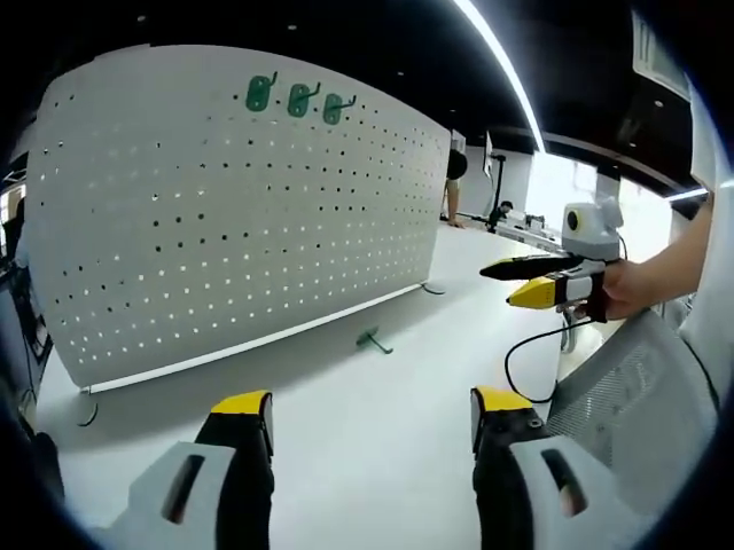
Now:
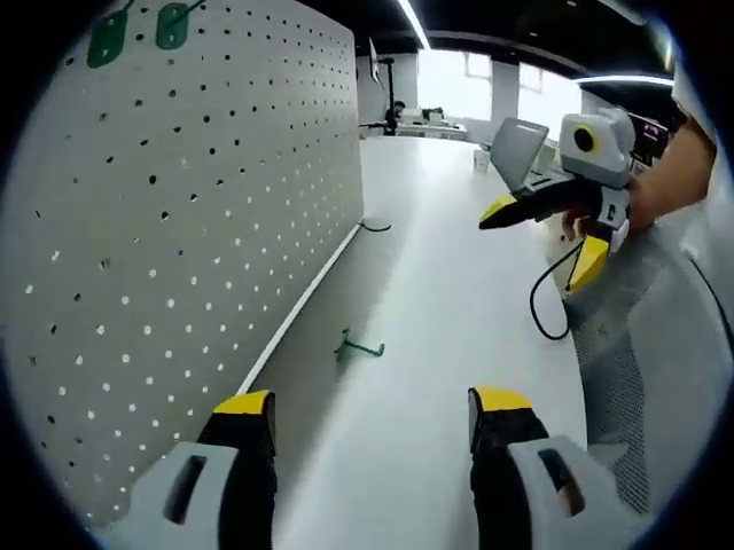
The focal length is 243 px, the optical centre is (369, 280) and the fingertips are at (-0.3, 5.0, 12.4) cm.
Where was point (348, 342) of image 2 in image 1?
[371, 337]
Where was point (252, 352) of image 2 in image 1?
[284, 322]
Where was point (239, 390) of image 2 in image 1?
[264, 338]
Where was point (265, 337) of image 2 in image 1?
[297, 319]
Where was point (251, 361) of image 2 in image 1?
[281, 327]
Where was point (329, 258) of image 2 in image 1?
[380, 296]
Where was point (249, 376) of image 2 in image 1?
[277, 334]
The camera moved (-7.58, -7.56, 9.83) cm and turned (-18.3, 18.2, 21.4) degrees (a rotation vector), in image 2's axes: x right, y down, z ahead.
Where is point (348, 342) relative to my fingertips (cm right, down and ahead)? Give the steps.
In image 1: (371, 337)
Lens distortion: small
Without the rotation = (371, 337) rotated by (18.3, -18.2, -21.4) degrees = (300, 270)
Shift in y = 270 − 342 = -72 px
Pixels from centre = 270 − 280 = -10 px
Depth = (focal length × move down − pixels from centre × move ahead) / shift = (243 × (-7.56) − (-10) × 9.83) / (-72) = (-1837.08 − (-98.3)) / (-72) = -1738.78 / (-72) = 24.1 cm
Right of the camera ≈ -2.2 cm
Down from the camera ≈ 6.4 cm
From the fingertips = (right, down, depth) − fingertips = (-2.2, 6.4, 24.1) − (-0.3, 5.0, 12.4) = (-1.9, 1.4, 11.7) cm
Between the fingers? no
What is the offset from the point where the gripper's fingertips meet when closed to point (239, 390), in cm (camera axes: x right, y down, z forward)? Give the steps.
In image 1: (264, 338)
Lens distortion: too large to triangulate
Depth by eye ≈ 19.7 cm
Right of the camera ≈ -12.9 cm
Down from the camera ≈ 10.8 cm
From the fingertips = (right, down, depth) − fingertips = (-12.9, 10.8, 19.7) − (-0.3, 5.0, 12.4) = (-12.6, 5.8, 7.3) cm
Between the fingers? no
